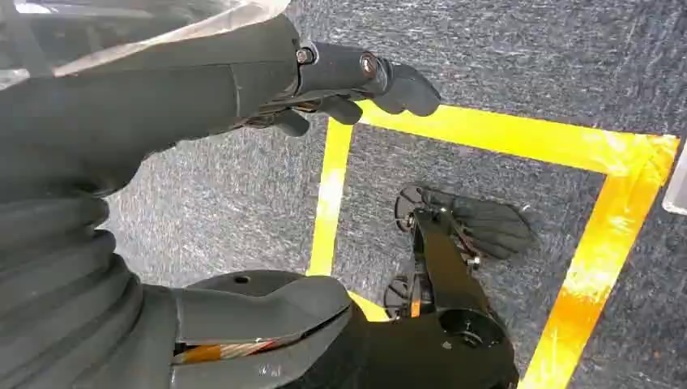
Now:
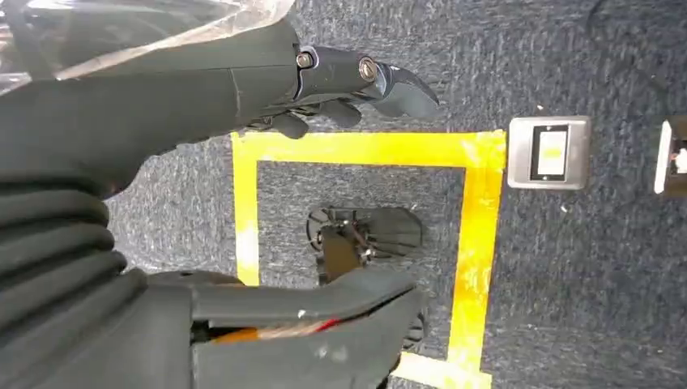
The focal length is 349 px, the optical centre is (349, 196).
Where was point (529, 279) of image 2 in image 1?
[657, 323]
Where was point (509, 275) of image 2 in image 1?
[631, 312]
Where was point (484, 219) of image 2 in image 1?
[614, 240]
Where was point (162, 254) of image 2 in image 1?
[245, 199]
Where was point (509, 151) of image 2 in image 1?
[678, 166]
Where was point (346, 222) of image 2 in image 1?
[443, 209]
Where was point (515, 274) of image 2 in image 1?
[639, 313]
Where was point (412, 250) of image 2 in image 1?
[512, 255]
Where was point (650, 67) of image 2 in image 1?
out of view
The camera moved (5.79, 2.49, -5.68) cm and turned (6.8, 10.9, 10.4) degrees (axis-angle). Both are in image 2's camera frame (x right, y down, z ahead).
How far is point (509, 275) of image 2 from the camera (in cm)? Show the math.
Same point in image 1: (631, 312)
Lens distortion: small
Without the rotation = (631, 312) rotated by (-6.8, -10.9, -10.4) degrees = (560, 298)
Shift in x = 560 - 509 = 51 px
Pixels from centre = 560 - 349 = 211 px
Depth = (focal length * move right - pixels from centre * move ahead) / shift = (349 * 5.79 - 211 * (-5.68)) / 51 = (2020.71 - (-1198.48)) / 51 = 3219.19 / 51 = 63.1 cm
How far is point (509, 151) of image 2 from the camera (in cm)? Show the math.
Same point in image 1: (678, 166)
Lens distortion: small
Without the rotation = (678, 166) rotated by (-6.8, -10.9, -10.4) degrees = (563, 164)
Shift in x = 563 - 509 = 54 px
Pixels from centre = 563 - 349 = 214 px
Depth = (focal length * move right - pixels from centre * move ahead) / shift = (349 * 5.79 - 214 * (-5.68)) / 54 = (2020.71 - (-1215.52)) / 54 = 3236.23 / 54 = 59.9 cm
